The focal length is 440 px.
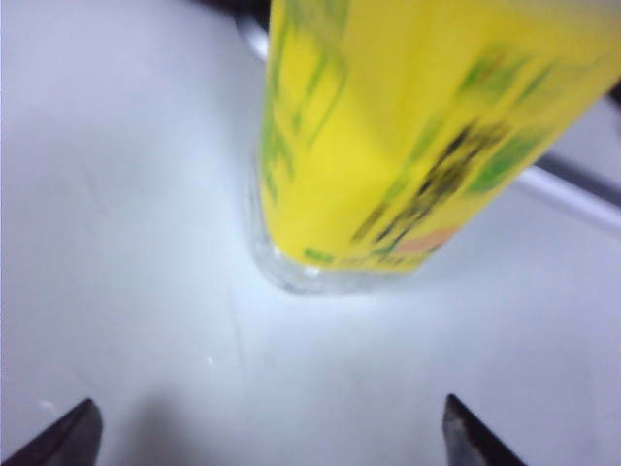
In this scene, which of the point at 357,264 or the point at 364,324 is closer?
the point at 357,264

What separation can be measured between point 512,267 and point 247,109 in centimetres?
11.9

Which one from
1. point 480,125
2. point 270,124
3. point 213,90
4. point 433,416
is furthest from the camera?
point 213,90

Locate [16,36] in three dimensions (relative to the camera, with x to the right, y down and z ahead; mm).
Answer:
(-109, -71, 160)

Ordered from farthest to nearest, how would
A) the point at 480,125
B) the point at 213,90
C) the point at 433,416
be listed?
the point at 213,90 > the point at 433,416 > the point at 480,125

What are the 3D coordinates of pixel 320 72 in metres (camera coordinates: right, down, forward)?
(0.001, -0.028, 0.079)

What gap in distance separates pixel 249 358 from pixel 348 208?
0.191 ft

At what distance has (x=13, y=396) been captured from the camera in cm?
10.5

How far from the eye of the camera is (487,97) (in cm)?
6.5

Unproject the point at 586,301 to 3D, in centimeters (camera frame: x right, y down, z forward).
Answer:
(10.4, 2.7, 17.1)

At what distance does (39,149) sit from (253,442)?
110 millimetres

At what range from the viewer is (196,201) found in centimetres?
14.6

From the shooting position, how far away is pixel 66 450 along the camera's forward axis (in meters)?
0.08

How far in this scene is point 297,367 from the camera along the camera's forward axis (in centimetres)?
12.7

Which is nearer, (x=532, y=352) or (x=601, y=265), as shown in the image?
(x=532, y=352)

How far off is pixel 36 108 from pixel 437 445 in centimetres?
16.5

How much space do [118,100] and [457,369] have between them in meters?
0.15

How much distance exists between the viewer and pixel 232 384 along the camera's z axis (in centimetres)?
12.0

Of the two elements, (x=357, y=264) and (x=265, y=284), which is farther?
(x=265, y=284)

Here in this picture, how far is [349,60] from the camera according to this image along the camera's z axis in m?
0.07

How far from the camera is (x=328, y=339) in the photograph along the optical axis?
0.440 ft

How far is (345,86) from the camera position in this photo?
0.246 ft
